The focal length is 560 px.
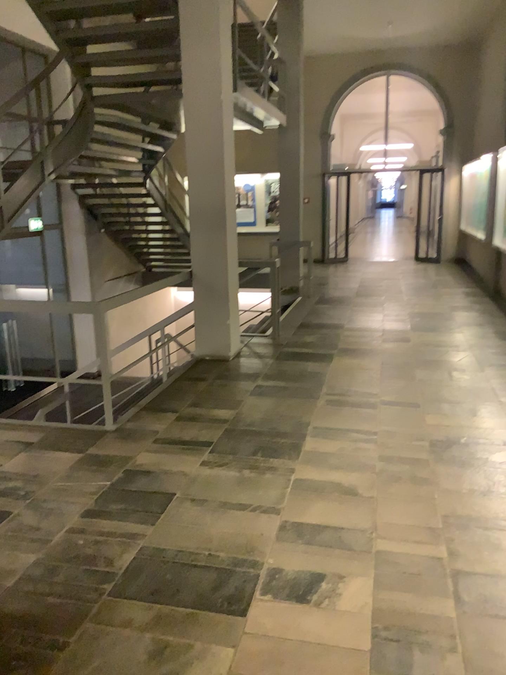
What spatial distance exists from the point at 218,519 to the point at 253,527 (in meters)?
0.18

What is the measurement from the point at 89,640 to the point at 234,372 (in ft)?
9.99

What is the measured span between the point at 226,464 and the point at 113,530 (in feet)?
2.85

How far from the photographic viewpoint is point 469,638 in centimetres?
198

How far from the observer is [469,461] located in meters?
3.31

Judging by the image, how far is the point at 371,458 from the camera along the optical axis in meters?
3.38

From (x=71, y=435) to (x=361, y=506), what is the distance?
2.02 meters

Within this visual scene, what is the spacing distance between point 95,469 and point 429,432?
2.16 metres

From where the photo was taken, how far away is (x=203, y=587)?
2252mm

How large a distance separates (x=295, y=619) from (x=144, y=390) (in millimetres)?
2801

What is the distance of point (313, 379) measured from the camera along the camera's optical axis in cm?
473

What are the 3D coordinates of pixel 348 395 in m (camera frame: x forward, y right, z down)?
(4.40, 0.76, 0.52)

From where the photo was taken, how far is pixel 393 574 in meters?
2.32

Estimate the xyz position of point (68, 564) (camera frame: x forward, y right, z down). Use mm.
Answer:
(2414, -793, 1012)

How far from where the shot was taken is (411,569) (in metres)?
2.35

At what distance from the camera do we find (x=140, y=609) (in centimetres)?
213

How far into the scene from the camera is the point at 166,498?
2963mm

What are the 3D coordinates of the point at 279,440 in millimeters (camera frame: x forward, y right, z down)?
(3674, 181, 725)
